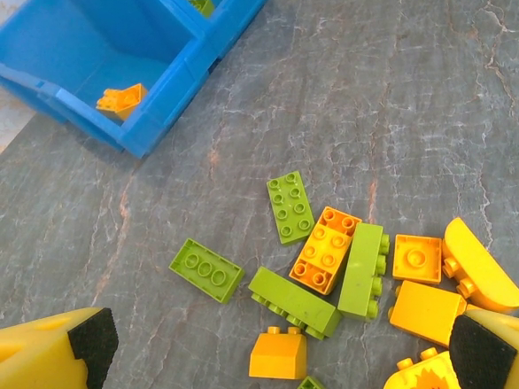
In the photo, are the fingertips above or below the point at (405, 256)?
Below.
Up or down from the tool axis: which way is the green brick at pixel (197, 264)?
Down.
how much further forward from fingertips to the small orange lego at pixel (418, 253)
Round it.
0.14 m.
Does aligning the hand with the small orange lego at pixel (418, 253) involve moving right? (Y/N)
Y.
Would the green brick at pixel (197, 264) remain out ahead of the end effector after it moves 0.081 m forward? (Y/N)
Y.
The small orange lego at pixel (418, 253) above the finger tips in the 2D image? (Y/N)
Y.
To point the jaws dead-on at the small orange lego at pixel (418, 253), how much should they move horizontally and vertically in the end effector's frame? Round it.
0.10 m to the right, 0.08 m down.
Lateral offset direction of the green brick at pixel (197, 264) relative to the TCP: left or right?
Left.
